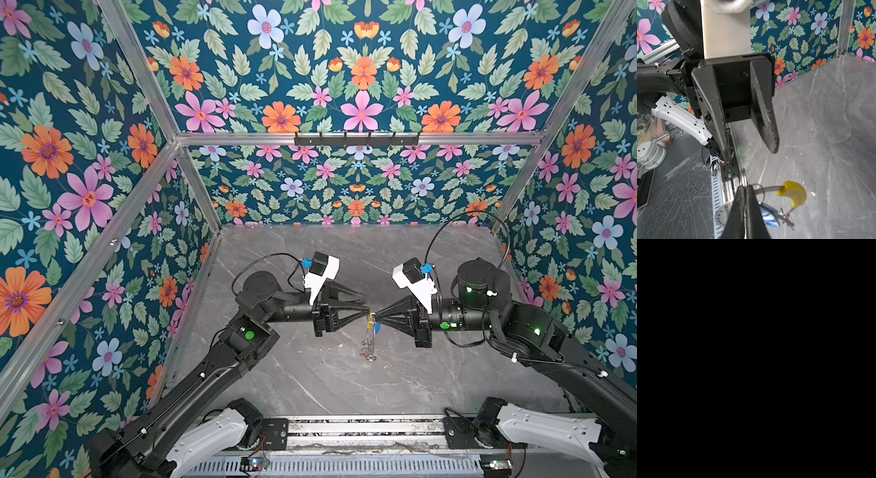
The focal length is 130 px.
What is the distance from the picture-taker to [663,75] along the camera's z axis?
235 millimetres

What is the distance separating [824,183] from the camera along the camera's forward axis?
419 mm

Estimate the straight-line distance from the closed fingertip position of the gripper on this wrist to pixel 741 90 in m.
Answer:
0.096

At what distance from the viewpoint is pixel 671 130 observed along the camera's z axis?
0.785m

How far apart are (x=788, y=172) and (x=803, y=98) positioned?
1.109ft

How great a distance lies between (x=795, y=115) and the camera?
604mm

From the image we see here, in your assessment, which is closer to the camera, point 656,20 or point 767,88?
point 767,88

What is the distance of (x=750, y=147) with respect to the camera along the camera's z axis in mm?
566

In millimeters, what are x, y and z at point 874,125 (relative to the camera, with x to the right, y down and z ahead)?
(388, 18, 483)

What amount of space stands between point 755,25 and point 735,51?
0.552m

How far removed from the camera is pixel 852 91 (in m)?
0.594

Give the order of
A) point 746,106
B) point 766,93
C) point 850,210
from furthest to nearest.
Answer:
point 850,210, point 746,106, point 766,93

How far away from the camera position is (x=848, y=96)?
23.00 inches

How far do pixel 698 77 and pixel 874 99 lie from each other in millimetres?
649

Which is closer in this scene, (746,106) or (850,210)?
(746,106)

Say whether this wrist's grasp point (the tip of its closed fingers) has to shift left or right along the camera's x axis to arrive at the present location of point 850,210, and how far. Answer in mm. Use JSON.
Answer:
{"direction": "right", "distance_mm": 244}

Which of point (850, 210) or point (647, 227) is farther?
point (647, 227)

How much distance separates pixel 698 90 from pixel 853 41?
2.955 feet

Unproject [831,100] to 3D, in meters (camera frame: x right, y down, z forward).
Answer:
(0.312, -0.075, 0.595)

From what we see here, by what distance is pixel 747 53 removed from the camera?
0.156m

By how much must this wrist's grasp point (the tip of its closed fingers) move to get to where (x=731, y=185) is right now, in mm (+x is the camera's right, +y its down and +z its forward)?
(-84, 175, 391)

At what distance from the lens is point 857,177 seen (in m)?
0.407

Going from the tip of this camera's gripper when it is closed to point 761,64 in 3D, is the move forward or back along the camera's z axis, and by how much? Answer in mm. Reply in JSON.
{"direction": "forward", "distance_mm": 40}

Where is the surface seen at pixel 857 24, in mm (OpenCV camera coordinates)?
(479, -429, 677)

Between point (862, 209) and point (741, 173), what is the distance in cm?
34.4

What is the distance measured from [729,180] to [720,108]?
45.4 centimetres

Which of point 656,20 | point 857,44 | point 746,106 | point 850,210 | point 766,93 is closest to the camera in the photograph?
point 766,93
